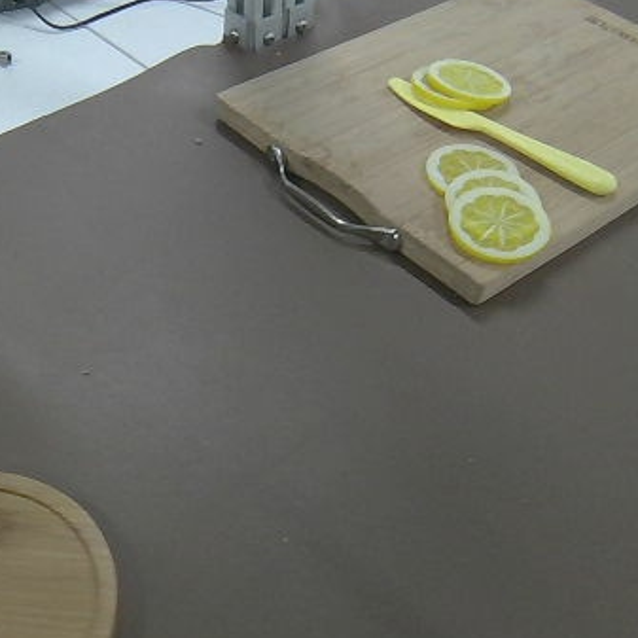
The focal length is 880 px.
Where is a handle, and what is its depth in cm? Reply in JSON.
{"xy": [576, 171], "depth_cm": 54.0}
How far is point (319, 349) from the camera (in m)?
0.470
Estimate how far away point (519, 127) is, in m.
0.581
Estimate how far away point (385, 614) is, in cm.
37.3
